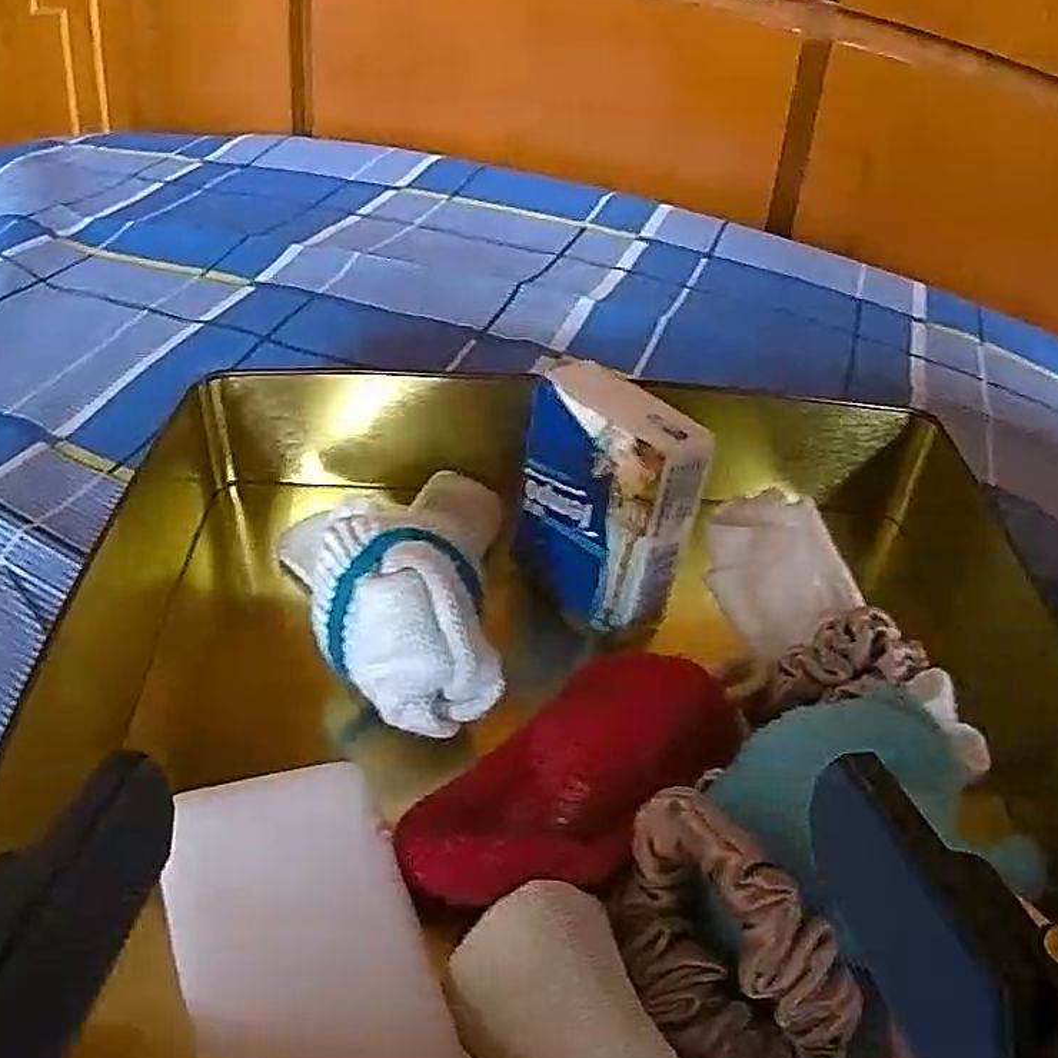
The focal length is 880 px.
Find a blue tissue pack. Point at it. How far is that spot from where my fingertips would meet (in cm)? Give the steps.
Where the fingertips would meet: pixel (487, 740), depth ≈ 13.1 cm
Blue tissue pack: pixel (612, 515), depth ≈ 24.7 cm
Forward = object depth − fingertip depth = 24.7 − 13.1 = 11.6 cm
Right of the fingertips ≈ 3.5 cm
Down from the fingertips ≈ -3.4 cm
Total distance = √(forward² + right² + down²) = √(11.6² + 3.5² + (-3.4)²) = 12.6 cm
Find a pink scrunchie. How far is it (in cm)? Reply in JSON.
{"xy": [734, 930], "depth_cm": 16.3}
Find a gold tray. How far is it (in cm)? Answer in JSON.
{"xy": [269, 429], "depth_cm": 31.6}
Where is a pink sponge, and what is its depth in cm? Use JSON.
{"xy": [312, 972], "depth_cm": 17.2}
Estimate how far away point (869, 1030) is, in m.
0.154
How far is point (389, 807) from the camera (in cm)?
23.3
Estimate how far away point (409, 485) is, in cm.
33.0
